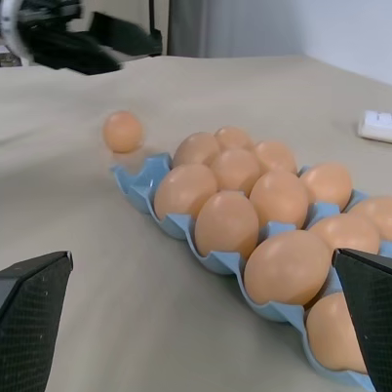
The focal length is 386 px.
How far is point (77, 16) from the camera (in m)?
0.341
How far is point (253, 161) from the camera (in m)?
0.304
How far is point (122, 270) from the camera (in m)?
0.262
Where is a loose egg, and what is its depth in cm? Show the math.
Pixel: (123, 130)
Edges: (123, 111), (123, 154)
Size in the image = 154 − 111 = 43 px
Physical size ≈ 4.4 cm
Distance from the camera = focal length × physical size / size in the image = 386 × 4.4 / 43 = 39.5 cm
